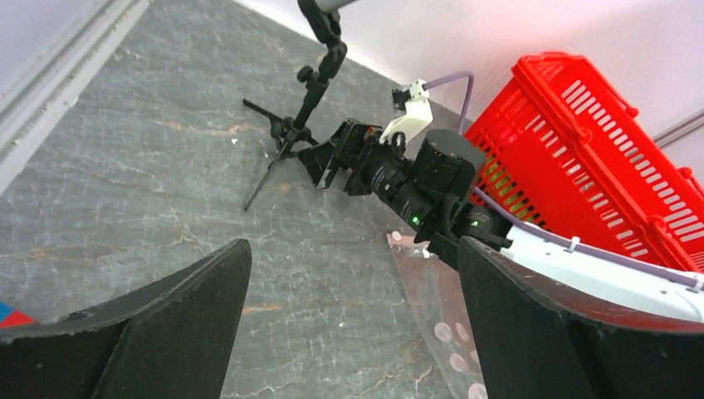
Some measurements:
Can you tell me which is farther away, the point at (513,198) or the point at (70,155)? the point at (513,198)
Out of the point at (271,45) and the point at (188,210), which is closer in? the point at (188,210)
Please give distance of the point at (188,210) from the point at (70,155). 13.5cm
